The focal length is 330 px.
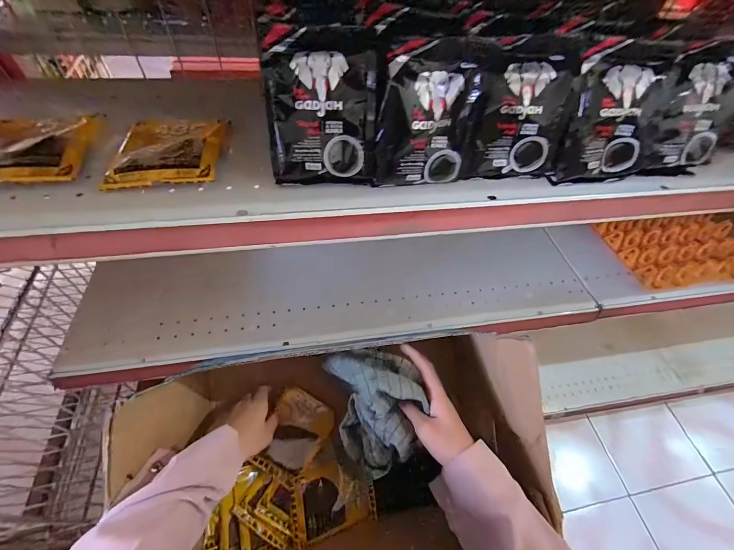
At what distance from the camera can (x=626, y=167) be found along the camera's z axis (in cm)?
34.4

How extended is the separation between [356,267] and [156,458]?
14.78 inches

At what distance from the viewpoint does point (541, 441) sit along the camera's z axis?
34.0cm

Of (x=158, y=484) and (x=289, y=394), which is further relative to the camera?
(x=289, y=394)

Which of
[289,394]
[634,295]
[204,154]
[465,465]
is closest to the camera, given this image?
[204,154]

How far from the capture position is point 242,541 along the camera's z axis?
44.2 centimetres

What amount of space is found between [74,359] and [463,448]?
1.729 feet

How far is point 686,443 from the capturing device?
3.344ft

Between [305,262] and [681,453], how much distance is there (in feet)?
4.278

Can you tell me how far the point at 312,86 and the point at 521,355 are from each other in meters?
0.342

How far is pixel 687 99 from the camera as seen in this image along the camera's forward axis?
0.328m

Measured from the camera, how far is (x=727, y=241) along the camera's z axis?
0.673 metres

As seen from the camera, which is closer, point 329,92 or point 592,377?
point 329,92

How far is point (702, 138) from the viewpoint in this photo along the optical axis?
345mm

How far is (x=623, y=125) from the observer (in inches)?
12.65

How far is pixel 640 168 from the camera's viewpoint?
35.5 cm

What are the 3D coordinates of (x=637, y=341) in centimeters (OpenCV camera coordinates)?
(84.7, 20.7, 101.9)

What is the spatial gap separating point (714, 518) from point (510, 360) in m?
1.164

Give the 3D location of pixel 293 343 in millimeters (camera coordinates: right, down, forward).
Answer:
(-118, 109, 521)

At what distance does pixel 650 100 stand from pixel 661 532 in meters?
1.269

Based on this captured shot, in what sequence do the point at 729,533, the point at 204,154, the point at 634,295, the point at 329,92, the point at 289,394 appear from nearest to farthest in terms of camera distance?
the point at 329,92
the point at 204,154
the point at 289,394
the point at 634,295
the point at 729,533

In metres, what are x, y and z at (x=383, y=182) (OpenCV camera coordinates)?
(0.016, -0.089, 0.313)

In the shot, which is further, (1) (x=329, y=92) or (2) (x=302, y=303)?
(2) (x=302, y=303)
